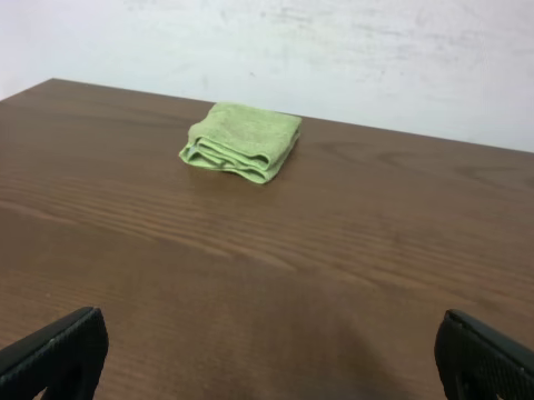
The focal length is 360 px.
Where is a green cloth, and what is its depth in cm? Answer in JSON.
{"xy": [241, 139], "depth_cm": 46.1}
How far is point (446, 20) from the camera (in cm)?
52.7
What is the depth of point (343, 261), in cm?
34.2
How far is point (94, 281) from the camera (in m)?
0.30
